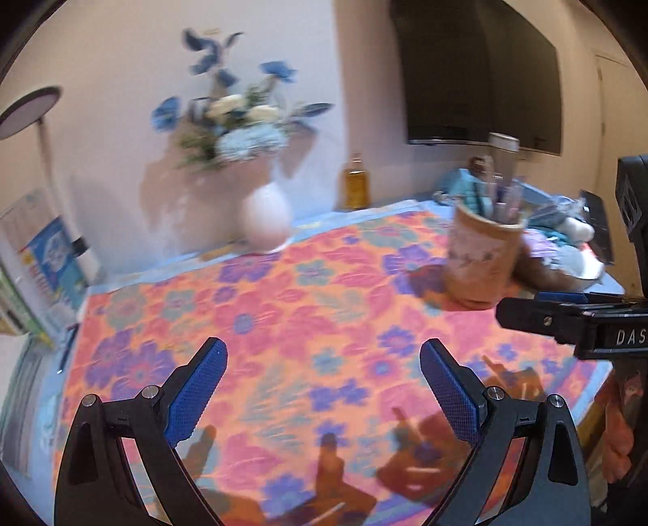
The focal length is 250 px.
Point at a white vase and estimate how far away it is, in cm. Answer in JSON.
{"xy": [265, 221], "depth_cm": 38.9}
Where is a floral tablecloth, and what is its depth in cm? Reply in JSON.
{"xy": [307, 308], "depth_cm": 31.5}
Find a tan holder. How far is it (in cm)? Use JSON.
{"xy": [482, 259], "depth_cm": 23.4}
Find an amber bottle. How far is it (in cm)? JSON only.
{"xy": [357, 181], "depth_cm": 51.6}
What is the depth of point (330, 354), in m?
0.255
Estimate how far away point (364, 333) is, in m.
0.273
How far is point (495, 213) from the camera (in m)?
0.223
